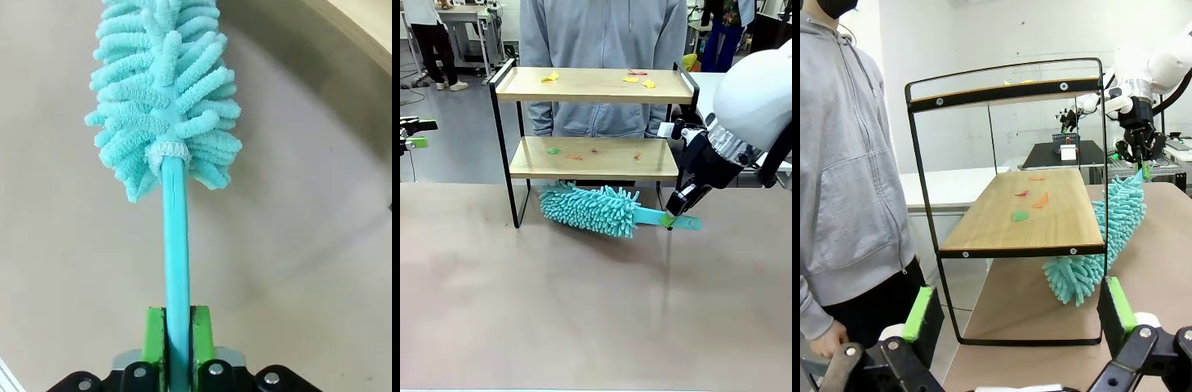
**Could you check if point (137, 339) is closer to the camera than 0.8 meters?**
Yep.

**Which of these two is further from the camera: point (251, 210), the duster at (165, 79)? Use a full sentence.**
When point (251, 210) and the duster at (165, 79) are compared by camera distance, the farther is point (251, 210).

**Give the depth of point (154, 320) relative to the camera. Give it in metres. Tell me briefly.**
Measured from the camera, point (154, 320) is 0.129 meters away.

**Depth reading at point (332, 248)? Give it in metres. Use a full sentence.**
From the viewpoint of this photo, point (332, 248) is 0.270 meters away.

